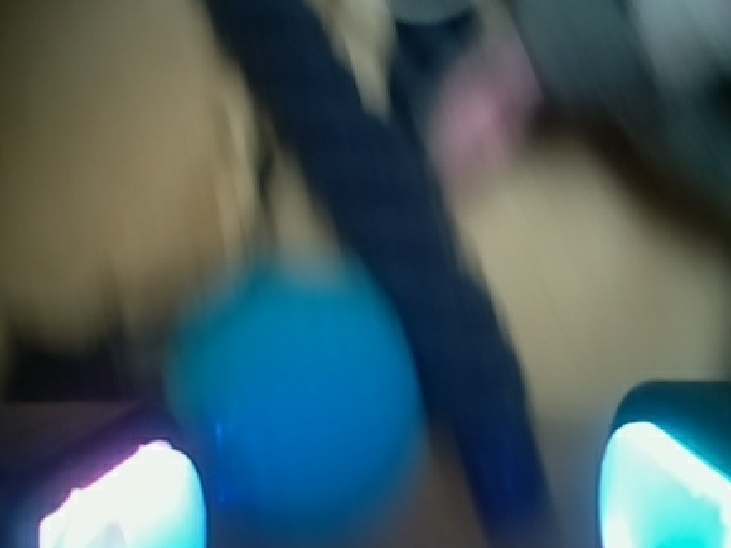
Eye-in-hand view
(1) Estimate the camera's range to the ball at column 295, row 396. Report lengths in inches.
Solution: 3.0 inches.
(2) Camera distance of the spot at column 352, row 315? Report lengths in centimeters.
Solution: 8.1 centimeters.
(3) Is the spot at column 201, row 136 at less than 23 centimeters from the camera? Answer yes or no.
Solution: Yes.
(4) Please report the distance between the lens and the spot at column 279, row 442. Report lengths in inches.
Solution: 3.0 inches.
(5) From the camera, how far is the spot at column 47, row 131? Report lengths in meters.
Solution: 0.108 meters.
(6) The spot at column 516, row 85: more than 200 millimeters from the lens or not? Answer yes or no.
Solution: No.
